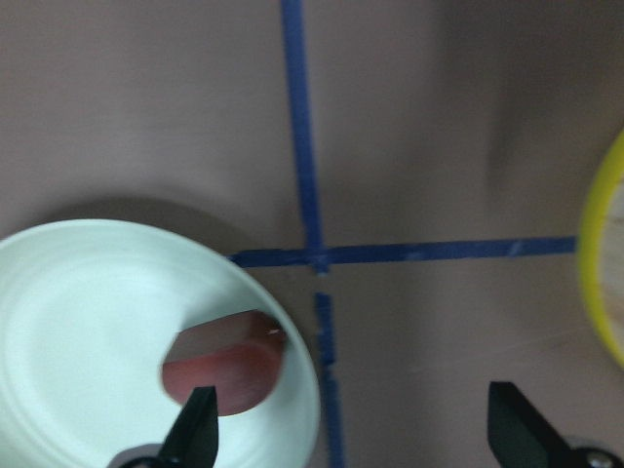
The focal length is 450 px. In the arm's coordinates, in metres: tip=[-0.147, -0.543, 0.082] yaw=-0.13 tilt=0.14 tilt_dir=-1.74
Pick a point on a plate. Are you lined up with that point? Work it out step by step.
Plate: at (98, 292)
Spot straight below the gripper: (338, 299)
Offset right in the picture ≈ -0.128 m
Offset up in the picture ≈ 0.008 m
Picture right, in the arm's axes = (cos(yaw), sin(yaw)) = (cos(-0.13), sin(-0.13)) = (0.992, -0.130)
Picture up, in the arm's axes = (-sin(yaw), cos(yaw)) = (0.130, 0.992)
Move = offset right × picture right + offset up × picture up = -0.128 × (0.992, -0.130) + 0.008 × (0.130, 0.992) = (-0.126, 0.025) m
Goal = tip + move = (-0.147, -0.543) + (-0.126, 0.025) = (-0.273, -0.518) m
Length of the move = √((-0.126)² + 0.025²) = 0.128 m
Lined up (within 0.02 m)? 0.128 ≥ 0.02, so no
